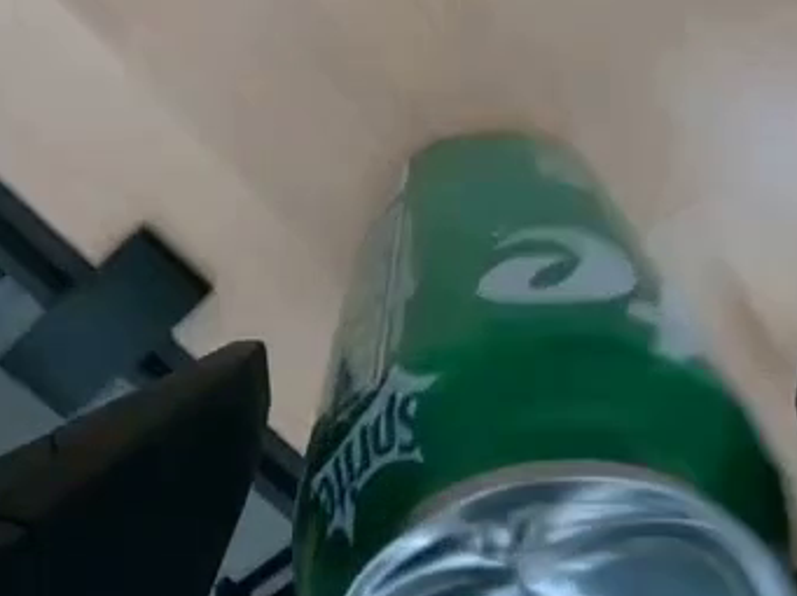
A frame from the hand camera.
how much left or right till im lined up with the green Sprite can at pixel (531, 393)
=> 0.3 cm to the left.
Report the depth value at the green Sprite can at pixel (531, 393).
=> ~8.2 cm.
